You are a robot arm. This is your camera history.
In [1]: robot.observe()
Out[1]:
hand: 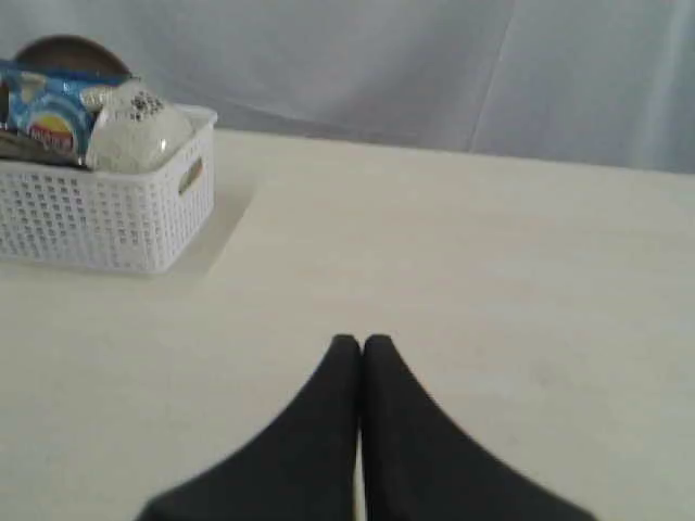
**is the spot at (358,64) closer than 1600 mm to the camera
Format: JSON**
{"answer": true}

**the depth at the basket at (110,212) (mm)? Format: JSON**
{"answer_mm": 400}

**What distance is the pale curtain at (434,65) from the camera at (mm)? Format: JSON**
{"answer_mm": 966}

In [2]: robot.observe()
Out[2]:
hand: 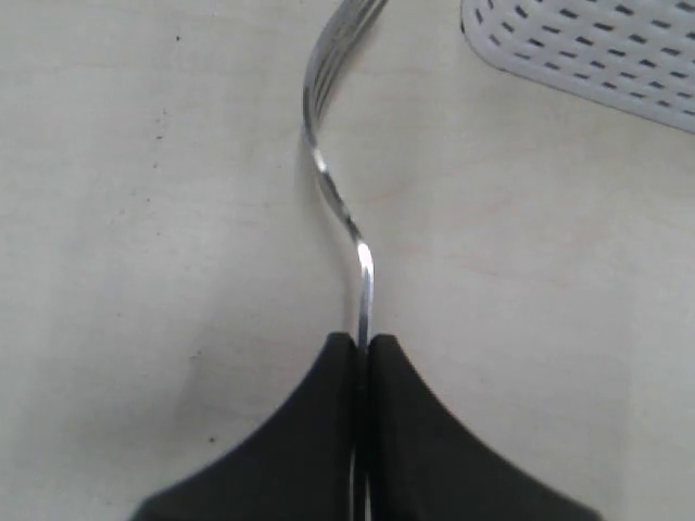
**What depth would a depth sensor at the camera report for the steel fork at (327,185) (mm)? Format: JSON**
{"answer_mm": 145}

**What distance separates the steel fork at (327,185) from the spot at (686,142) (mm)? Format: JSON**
{"answer_mm": 115}

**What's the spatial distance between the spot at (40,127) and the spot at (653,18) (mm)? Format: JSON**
{"answer_mm": 144}

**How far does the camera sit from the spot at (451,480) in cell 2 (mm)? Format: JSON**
{"answer_mm": 63}

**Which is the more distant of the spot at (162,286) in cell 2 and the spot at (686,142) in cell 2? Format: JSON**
{"answer": "spot at (686,142) in cell 2"}

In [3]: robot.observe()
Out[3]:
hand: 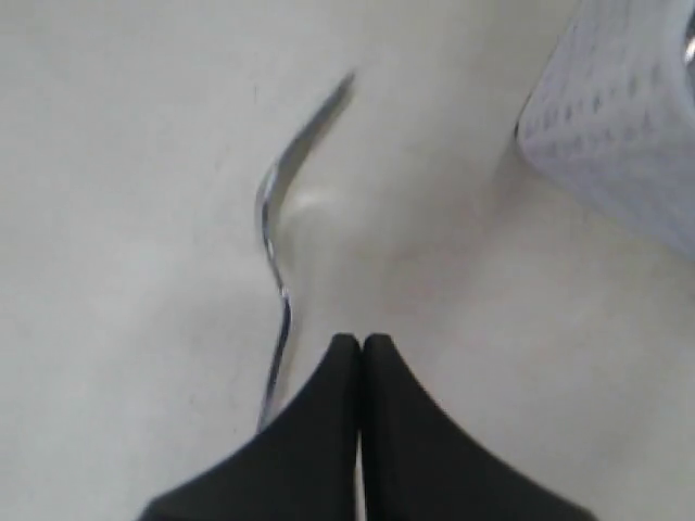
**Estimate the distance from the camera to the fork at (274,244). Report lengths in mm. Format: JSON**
{"answer_mm": 166}

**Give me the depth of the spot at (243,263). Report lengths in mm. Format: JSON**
{"answer_mm": 166}

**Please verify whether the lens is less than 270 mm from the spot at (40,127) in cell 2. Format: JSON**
{"answer": true}

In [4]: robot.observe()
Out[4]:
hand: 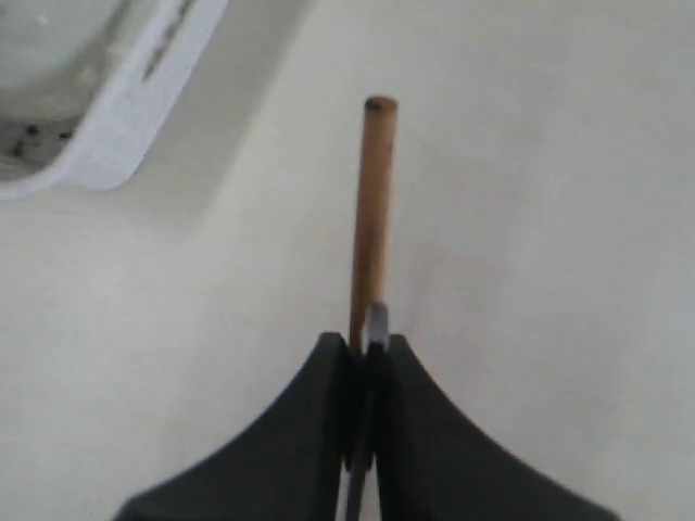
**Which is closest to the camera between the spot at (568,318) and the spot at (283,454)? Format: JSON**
{"answer": "spot at (283,454)"}

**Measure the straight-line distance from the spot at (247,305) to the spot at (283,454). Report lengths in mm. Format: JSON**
{"answer_mm": 149}

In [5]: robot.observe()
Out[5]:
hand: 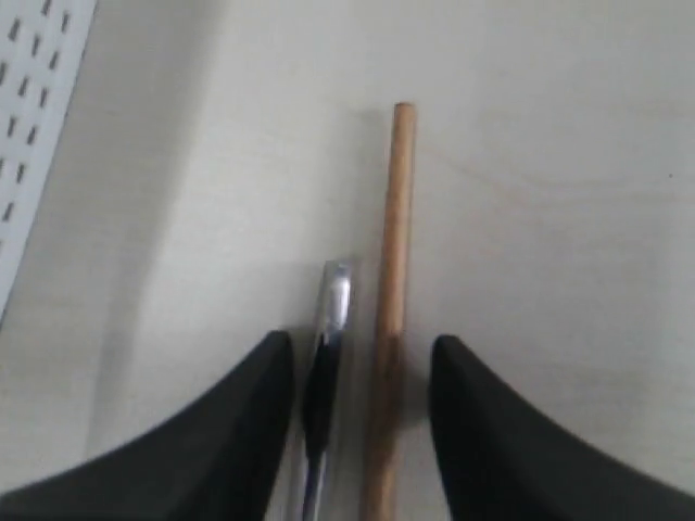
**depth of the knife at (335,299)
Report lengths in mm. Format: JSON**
{"answer_mm": 124}

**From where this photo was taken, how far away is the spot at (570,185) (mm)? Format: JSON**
{"answer_mm": 125}

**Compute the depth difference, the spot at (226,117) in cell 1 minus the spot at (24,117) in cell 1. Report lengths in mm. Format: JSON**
{"answer_mm": 670}

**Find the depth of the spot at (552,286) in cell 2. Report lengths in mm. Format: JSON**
{"answer_mm": 153}

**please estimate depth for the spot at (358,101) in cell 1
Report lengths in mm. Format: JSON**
{"answer_mm": 1022}

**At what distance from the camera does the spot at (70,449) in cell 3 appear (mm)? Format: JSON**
{"answer_mm": 164}

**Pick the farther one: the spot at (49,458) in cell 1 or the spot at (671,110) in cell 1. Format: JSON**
{"answer": "spot at (671,110) in cell 1"}

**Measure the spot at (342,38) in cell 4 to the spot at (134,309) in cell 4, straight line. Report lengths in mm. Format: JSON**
{"answer_mm": 140}

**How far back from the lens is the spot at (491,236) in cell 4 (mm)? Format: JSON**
{"answer_mm": 232}

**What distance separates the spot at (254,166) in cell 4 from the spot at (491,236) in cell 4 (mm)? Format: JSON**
{"answer_mm": 105}

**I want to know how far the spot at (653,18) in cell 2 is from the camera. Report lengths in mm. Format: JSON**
{"answer_mm": 117}

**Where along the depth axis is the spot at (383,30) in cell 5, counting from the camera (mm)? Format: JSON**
{"answer_mm": 128}

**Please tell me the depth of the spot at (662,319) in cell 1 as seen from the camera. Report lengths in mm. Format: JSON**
{"answer_mm": 419}

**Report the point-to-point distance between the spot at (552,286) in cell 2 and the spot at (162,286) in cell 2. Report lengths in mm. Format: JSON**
{"answer_mm": 106}

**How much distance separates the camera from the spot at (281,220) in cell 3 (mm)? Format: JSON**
{"answer_mm": 166}

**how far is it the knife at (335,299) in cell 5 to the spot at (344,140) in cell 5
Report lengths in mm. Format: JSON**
{"answer_mm": 38}

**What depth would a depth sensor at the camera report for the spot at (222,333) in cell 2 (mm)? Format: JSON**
{"answer_mm": 134}

